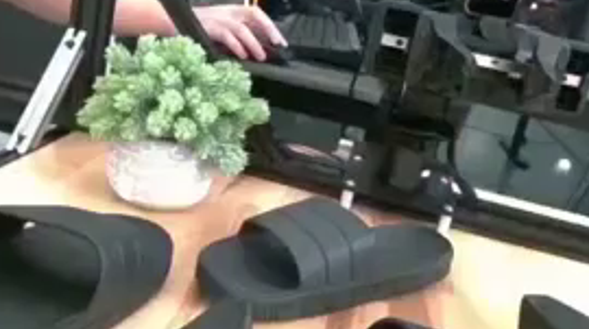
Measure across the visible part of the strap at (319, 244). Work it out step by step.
Actual size ~ 7.9 cm
Opposite edges: (281, 207), (355, 278)
Size in pixels = sqrt((355 - 281)**2 + (278 - 207)**2) = 103 px
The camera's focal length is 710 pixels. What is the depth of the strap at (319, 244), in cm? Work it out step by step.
Depth = focal length * actual size / size in pixels = 710 * 7.9 / 103 = 54.5 cm
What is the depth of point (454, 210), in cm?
78.1
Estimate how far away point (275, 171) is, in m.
0.783
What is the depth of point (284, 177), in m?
0.782
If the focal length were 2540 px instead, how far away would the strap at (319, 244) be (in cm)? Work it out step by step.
Depth = focal length * actual size / size in pixels = 2540 * 7.9 / 103 = 194.8 cm
